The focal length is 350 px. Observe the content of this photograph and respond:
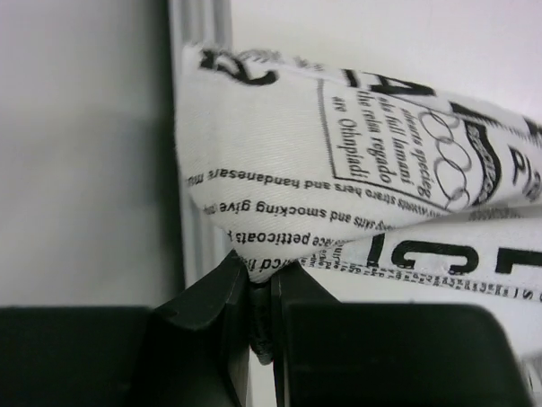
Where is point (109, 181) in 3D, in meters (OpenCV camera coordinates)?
(-0.144, -0.020, 0.314)

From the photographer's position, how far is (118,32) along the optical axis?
0.311 metres

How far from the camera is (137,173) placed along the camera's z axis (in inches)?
13.22

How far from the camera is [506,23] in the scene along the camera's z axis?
287mm

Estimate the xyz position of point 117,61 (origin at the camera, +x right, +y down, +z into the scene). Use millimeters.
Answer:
(-137, -126, 312)

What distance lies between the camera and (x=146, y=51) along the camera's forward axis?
33.3cm

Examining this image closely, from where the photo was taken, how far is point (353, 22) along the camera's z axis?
297mm

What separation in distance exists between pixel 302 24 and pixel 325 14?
0.021 meters

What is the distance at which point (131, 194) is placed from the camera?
0.331 metres

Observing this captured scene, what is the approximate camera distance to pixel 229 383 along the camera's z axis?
7.6 centimetres

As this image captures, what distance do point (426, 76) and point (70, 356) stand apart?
0.330 metres

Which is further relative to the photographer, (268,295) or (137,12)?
(137,12)

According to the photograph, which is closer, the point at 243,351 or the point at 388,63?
the point at 243,351

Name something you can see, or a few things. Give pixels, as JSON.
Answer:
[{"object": "pinched cloth", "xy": [284, 177]}]

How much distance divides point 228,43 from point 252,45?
0.022 m

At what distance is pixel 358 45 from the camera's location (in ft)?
0.981

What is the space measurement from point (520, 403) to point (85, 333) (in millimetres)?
38

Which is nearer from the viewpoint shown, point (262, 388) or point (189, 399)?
point (189, 399)
